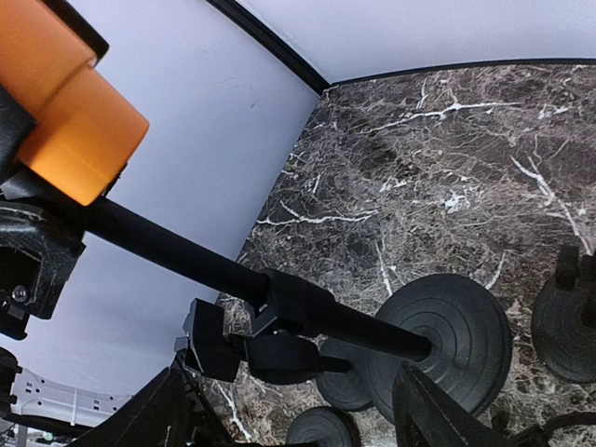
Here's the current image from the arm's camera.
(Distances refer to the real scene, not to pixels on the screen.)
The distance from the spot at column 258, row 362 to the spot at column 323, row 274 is 37.7 cm.
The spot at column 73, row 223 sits 6.9 cm from the camera.
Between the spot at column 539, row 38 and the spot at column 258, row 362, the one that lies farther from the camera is the spot at column 539, row 38.
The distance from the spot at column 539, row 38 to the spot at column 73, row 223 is 54.6 cm.
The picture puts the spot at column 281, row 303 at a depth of 11.0 cm.
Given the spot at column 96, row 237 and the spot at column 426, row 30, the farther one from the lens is the spot at column 96, row 237.
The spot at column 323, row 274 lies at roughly 46.4 cm from the camera.
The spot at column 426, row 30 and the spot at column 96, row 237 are 68.8 cm apart.
